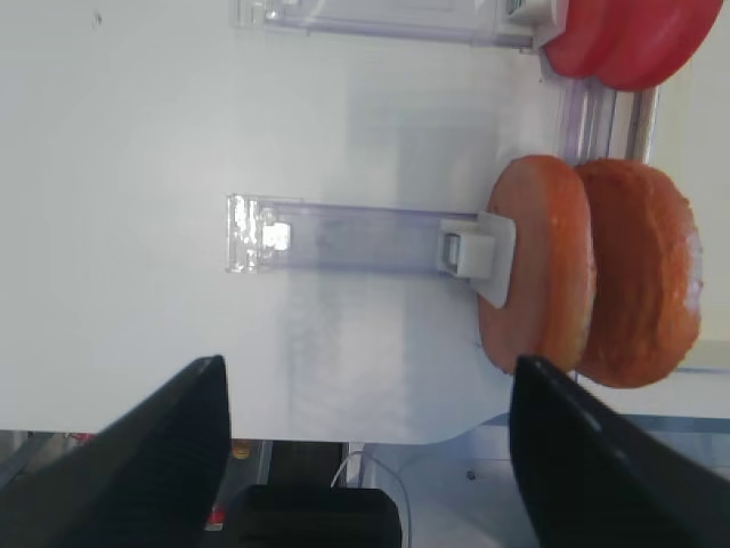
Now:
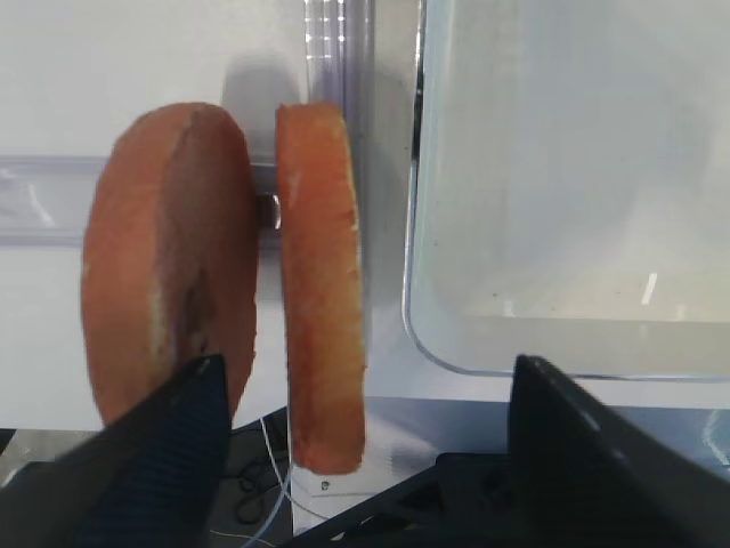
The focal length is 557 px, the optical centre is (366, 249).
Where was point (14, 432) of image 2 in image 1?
[256, 447]
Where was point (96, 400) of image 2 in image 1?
[553, 299]
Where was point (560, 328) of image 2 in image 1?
[704, 344]
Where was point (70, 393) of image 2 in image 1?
[324, 403]
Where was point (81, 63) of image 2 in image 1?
[407, 146]
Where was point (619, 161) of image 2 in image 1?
out of view
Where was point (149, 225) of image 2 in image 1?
[584, 199]
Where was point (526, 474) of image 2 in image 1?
on the gripper
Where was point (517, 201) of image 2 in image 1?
hidden
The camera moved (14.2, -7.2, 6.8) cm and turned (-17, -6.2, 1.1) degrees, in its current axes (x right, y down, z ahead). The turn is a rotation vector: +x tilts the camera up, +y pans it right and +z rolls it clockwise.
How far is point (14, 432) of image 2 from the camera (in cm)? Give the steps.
In image 1: (256, 447)
Lens distortion: small
Corrected for the turn = (256, 447) rotated by (17, 6.2, -1.1) degrees = (324, 274)
Parallax in x = 324 - 14 = 310 px
Pixels from centre = 324 - 366 = -42 px
Depth = (focal length * move right - pixels from centre * move ahead) / parallax = (557 * 14.2 - (-42) * 6.8) / 310 = (7909.4 - (-285.6)) / 310 = 8195 / 310 = 26.4 cm
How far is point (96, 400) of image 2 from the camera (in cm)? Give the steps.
In image 1: (553, 299)
Lens distortion: small
Corrected for the turn = (553, 299) rotated by (17, 6.2, -1.1) degrees = (627, 126)
Parallax in x = 627 - 96 = 531 px
Pixels from centre = 627 - 366 = 261 px
Depth = (focal length * move right - pixels from centre * move ahead) / parallax = (557 * 14.2 - 261 * 6.8) / 531 = (7909.4 - 1774.8) / 531 = 6134.6 / 531 = 11.6 cm
